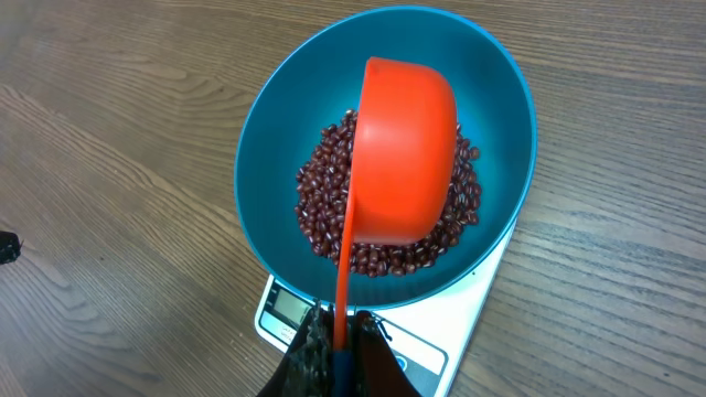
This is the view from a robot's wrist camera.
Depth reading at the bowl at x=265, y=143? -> Maybe 0.237 m.
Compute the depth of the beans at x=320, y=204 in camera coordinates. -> Depth: 0.242 m.
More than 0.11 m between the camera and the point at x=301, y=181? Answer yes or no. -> yes
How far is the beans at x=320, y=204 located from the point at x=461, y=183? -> approx 0.092 m
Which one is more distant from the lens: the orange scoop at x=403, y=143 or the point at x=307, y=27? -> I think the point at x=307, y=27.
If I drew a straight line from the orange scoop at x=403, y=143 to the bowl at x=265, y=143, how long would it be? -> 0.150 m or so.
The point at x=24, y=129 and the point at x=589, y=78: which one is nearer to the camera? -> I'd say the point at x=589, y=78.
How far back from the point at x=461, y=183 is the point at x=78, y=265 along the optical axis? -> Looks like 0.198 m.
